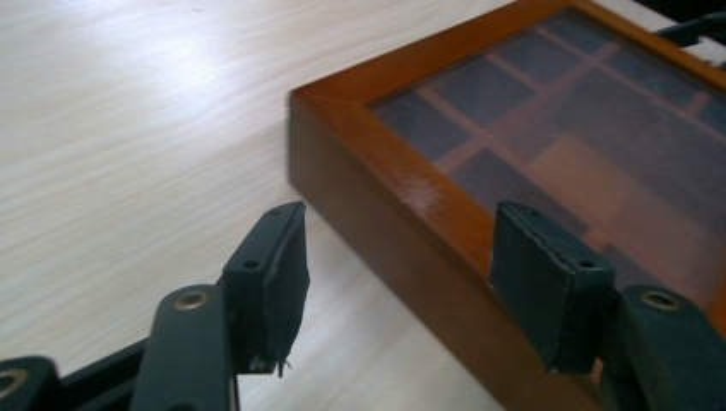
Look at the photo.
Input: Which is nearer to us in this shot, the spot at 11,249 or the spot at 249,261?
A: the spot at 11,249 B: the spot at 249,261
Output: B: the spot at 249,261
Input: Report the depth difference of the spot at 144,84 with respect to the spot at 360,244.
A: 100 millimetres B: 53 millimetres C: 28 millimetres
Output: B: 53 millimetres
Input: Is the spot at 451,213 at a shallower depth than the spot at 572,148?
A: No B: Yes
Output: B: Yes
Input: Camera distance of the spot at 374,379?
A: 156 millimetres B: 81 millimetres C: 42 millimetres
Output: A: 156 millimetres
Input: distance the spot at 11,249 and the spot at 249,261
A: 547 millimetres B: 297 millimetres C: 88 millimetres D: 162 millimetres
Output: D: 162 millimetres
